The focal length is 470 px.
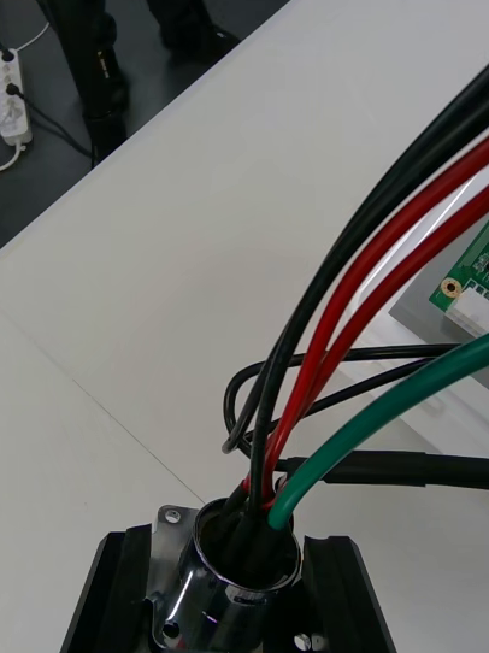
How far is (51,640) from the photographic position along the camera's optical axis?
0.29 metres

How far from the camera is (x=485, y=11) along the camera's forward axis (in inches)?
19.39

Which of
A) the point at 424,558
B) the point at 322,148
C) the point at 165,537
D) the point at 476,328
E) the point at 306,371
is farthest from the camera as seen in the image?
the point at 322,148

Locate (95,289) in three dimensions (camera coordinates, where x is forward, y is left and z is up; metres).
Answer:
(0.382, 0.120, 0.030)

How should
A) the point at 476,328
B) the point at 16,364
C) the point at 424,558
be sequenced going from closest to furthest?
1. the point at 476,328
2. the point at 424,558
3. the point at 16,364

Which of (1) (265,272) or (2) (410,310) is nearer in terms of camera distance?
(2) (410,310)

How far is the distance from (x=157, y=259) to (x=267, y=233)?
96 mm

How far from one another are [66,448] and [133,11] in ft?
4.97

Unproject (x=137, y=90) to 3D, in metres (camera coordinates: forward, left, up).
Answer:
(1.320, 0.297, 0.657)

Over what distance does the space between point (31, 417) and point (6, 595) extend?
4.64 inches

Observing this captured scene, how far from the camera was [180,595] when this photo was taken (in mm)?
90

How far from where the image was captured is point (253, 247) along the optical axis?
15.65 inches

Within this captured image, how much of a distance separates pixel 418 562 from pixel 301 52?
0.46 m

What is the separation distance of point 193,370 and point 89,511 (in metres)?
0.12

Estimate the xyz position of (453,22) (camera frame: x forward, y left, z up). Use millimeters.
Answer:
(486, -214, 312)

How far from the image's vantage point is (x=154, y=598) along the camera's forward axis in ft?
0.30

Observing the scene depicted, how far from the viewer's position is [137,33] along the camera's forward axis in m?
1.39

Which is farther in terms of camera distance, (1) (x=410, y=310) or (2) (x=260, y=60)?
(2) (x=260, y=60)

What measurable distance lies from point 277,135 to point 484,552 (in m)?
0.37

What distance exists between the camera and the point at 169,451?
0.34 m

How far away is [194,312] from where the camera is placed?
1.235 ft

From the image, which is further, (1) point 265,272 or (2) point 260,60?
(2) point 260,60

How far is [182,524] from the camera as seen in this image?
106mm
